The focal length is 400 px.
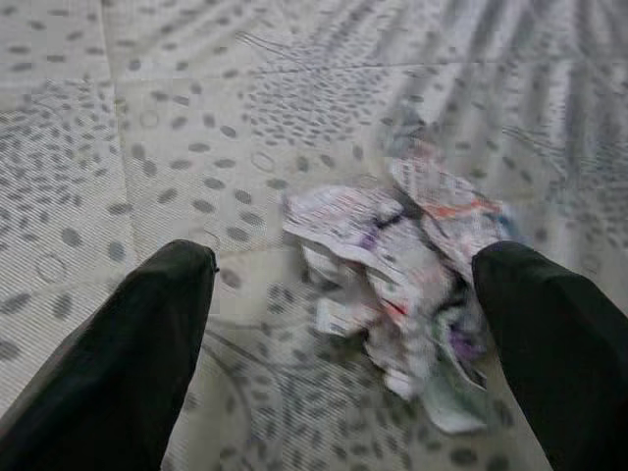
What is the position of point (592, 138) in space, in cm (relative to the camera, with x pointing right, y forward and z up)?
(14.3, 20.4, 4.8)

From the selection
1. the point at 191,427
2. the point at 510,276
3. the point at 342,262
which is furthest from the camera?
the point at 342,262

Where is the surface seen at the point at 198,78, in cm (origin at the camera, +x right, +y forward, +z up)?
(-5.2, 18.1, 6.9)

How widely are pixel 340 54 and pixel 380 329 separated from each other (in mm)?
150

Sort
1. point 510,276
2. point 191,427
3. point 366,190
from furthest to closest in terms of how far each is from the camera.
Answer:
point 366,190 → point 191,427 → point 510,276

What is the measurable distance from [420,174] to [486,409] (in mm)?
85

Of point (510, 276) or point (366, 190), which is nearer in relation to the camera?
point (510, 276)

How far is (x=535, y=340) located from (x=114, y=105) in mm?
169

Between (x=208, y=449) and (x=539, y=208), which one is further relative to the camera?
(x=539, y=208)

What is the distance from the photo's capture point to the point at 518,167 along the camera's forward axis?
18.2cm

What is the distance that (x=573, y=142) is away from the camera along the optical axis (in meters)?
0.199

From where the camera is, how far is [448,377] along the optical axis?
118mm

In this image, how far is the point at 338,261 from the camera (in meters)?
0.127

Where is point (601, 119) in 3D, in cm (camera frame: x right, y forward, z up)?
(15.5, 21.5, 6.1)

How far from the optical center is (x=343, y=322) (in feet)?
0.391

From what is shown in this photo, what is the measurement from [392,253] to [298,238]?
0.032m

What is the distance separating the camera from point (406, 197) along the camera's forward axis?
0.497 feet

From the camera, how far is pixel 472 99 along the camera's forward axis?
20.5 cm

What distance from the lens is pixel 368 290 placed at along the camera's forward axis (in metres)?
0.122

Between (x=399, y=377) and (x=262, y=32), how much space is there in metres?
0.180

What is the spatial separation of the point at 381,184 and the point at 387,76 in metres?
0.074

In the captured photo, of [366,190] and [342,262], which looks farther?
[366,190]

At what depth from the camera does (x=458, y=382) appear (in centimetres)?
11.8
